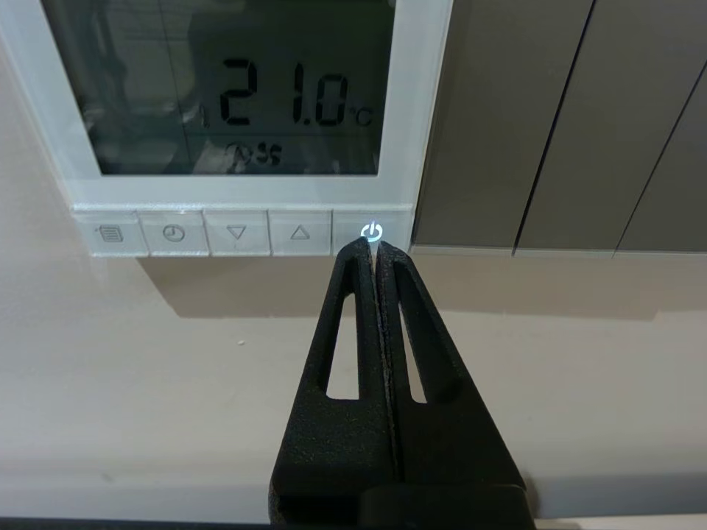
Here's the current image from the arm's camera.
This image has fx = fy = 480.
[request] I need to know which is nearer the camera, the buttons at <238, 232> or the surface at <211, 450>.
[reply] Out of the buttons at <238, 232> and the surface at <211, 450>, closest to the camera is the buttons at <238, 232>.
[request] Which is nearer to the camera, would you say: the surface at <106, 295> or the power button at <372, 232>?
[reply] Comparing the surface at <106, 295> with the power button at <372, 232>, the nearer to the camera is the power button at <372, 232>.
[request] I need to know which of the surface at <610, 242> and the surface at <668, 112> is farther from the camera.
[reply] Between the surface at <668, 112> and the surface at <610, 242>, the one that lies farther from the camera is the surface at <610, 242>.
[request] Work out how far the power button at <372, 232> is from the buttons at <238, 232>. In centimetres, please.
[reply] In the real scene, the power button at <372, 232> and the buttons at <238, 232> are separated by 3.5 centimetres, point to point.
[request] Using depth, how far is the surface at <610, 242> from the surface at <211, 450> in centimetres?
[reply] Taking depth into account, the surface at <610, 242> and the surface at <211, 450> are 20.0 centimetres apart.
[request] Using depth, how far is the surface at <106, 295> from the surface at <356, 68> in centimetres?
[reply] Going straight from the surface at <106, 295> to the surface at <356, 68> covers 11.6 centimetres.
